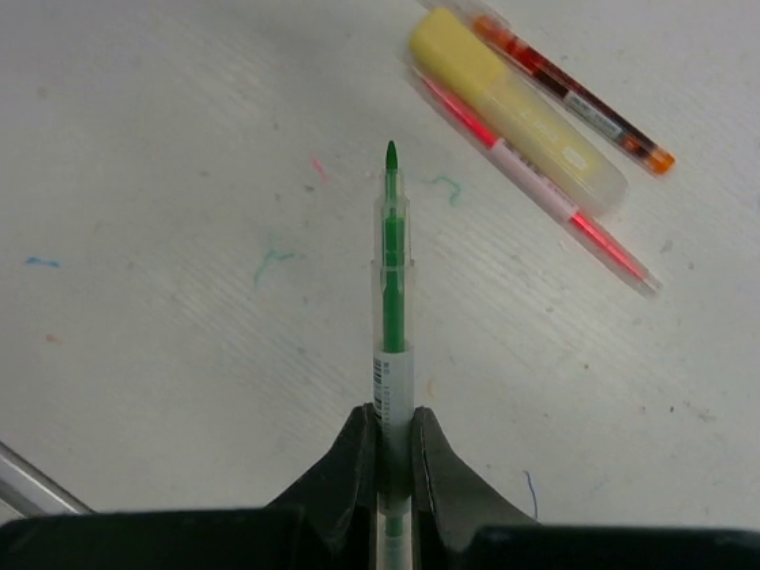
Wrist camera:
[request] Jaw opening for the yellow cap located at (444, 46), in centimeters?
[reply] I'd estimate 2.4 centimeters.
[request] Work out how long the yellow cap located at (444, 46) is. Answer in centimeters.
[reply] My estimate is 4.2 centimeters.
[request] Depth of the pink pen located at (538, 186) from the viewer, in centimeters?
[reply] 24.3 centimeters, roughly.
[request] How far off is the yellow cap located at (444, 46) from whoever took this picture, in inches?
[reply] Depth: 9.1 inches.
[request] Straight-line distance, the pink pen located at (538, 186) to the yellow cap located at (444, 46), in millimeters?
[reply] roughly 74 millimeters
